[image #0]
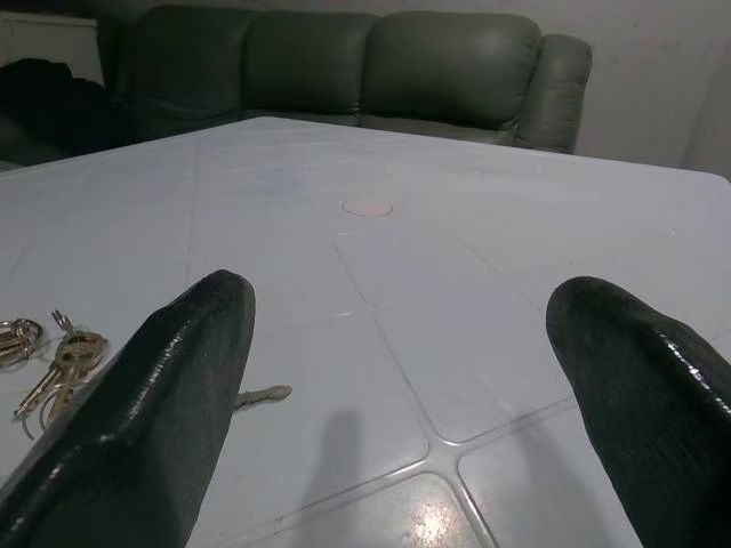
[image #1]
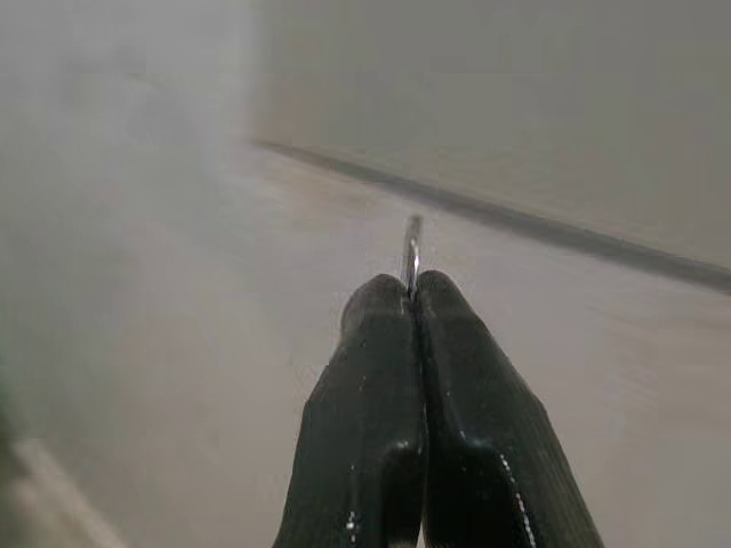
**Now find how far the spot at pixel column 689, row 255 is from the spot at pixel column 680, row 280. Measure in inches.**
0.5 in

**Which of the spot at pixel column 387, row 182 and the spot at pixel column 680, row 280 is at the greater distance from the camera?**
the spot at pixel column 387, row 182

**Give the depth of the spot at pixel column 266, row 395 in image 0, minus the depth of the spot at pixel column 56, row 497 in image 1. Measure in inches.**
-26.6 in

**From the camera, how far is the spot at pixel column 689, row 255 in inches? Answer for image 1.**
7.9 in

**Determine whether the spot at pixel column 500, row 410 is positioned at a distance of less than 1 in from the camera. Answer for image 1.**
no

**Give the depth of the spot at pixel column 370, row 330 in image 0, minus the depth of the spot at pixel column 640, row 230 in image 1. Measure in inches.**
2.1 in

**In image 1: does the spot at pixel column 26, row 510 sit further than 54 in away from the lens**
no

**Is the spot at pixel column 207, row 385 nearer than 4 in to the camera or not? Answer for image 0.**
yes

